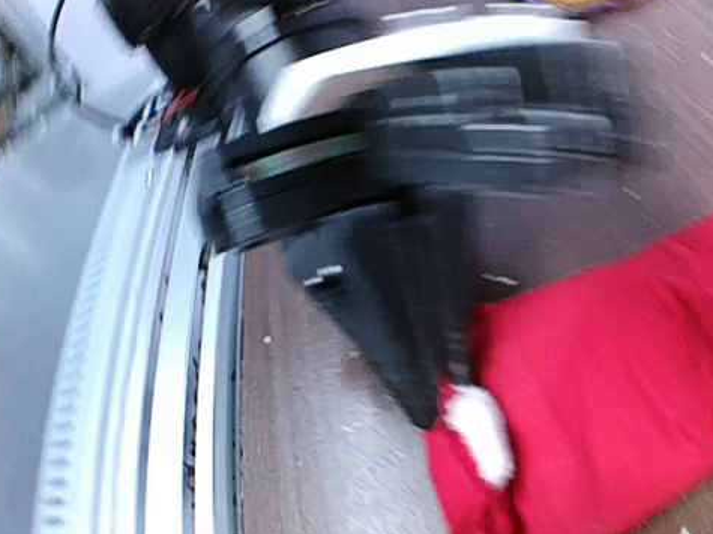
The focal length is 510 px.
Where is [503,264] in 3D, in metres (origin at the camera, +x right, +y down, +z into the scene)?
(0.061, -0.001, 0.206)

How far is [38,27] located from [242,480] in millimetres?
652

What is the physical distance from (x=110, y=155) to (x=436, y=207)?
0.40 meters

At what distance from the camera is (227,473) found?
0.649ft

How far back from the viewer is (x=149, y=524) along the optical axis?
19.5 centimetres

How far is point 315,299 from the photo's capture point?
182 mm

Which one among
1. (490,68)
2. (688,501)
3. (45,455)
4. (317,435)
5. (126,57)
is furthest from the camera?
(126,57)

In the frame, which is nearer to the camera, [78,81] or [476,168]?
[476,168]

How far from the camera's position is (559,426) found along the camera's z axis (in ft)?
0.47

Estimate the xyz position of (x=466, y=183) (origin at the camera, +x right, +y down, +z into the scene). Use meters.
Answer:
(0.018, -0.014, 0.081)

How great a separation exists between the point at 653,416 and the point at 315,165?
0.411ft

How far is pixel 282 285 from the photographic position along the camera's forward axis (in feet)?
0.81

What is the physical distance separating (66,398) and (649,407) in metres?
0.29

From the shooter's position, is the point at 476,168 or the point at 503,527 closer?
the point at 476,168

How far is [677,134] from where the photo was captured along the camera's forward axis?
0.21m

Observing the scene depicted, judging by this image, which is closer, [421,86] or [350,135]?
[421,86]

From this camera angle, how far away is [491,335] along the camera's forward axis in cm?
17.1

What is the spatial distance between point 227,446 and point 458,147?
173 millimetres

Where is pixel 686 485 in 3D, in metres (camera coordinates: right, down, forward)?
(0.099, 0.065, 0.121)

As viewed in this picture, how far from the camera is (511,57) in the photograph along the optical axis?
0.07 metres

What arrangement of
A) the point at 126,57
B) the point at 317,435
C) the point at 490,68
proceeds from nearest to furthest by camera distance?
the point at 490,68
the point at 317,435
the point at 126,57

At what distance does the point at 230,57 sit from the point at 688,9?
1.002ft

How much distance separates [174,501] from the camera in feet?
0.65
